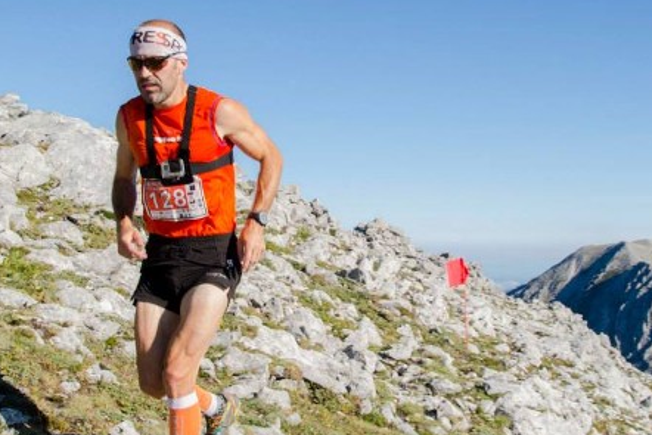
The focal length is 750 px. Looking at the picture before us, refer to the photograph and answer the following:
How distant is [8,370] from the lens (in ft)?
29.1

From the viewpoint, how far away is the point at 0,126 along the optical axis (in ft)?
72.3

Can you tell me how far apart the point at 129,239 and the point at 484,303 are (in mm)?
20744

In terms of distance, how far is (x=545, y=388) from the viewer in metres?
16.6

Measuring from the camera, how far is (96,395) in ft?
30.0

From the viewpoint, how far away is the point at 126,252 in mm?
7052

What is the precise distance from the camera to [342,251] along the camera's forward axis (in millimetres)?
24008

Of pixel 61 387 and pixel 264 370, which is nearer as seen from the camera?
pixel 61 387

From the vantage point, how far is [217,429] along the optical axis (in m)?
7.44

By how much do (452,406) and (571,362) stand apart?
9751 millimetres

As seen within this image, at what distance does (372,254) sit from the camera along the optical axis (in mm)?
25118

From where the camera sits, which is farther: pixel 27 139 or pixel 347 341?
pixel 27 139

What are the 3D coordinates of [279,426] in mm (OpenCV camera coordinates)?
(-626, 2826, 10056)

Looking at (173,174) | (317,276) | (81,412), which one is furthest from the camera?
(317,276)

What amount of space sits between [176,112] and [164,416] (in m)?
4.55

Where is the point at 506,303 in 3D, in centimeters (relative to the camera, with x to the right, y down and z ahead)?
(763, 362, 3149)

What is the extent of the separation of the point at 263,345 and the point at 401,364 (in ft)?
13.0

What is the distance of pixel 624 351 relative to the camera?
78328 millimetres

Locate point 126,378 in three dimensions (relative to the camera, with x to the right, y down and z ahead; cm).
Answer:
(-271, 218, 1016)

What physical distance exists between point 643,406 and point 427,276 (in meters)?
8.03

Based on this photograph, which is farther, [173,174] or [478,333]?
[478,333]

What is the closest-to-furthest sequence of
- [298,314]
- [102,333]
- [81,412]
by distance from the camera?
1. [81,412]
2. [102,333]
3. [298,314]

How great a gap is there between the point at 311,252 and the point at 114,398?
43.1 feet
